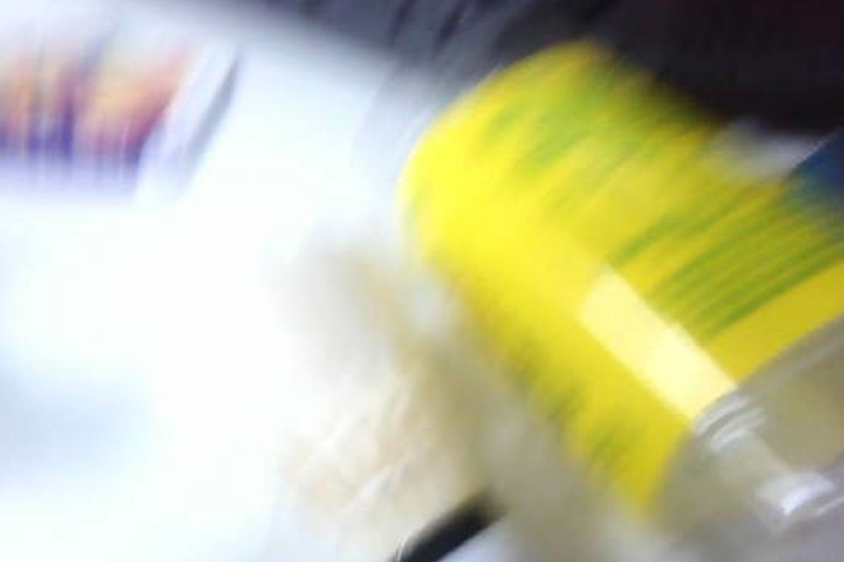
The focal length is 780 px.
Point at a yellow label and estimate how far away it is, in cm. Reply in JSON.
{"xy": [632, 271], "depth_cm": 13.2}
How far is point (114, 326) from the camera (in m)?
0.23
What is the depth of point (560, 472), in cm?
17.2
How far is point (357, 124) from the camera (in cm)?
27.3
